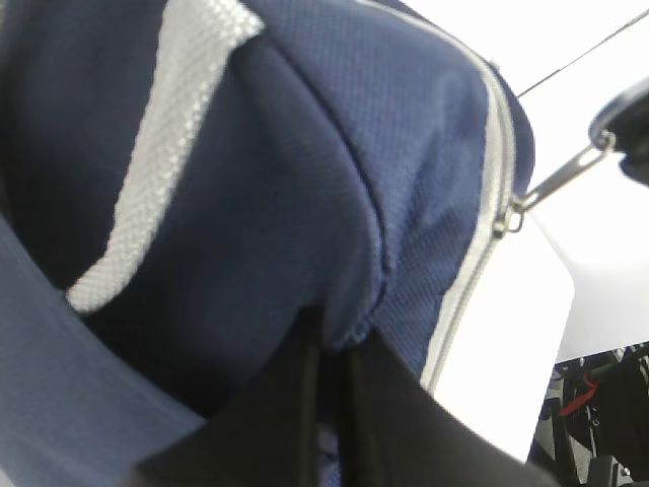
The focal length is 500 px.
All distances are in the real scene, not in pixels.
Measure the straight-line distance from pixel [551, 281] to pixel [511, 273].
9.1 centimetres.

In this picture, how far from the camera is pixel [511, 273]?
58.3 centimetres.

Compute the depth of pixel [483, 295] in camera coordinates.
52.3 centimetres.

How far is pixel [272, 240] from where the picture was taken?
11.8 centimetres.

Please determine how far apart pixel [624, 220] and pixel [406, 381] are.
67.1 centimetres.

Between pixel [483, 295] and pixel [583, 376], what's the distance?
99.3 centimetres.

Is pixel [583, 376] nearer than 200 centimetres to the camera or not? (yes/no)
Yes.

